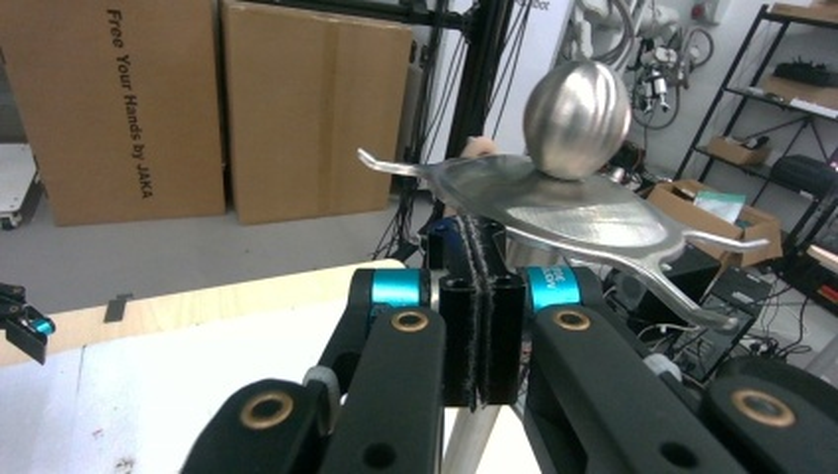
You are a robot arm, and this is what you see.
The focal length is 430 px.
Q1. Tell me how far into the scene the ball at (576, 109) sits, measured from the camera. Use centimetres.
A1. 13 cm

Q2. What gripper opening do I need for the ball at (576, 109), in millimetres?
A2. 32 mm

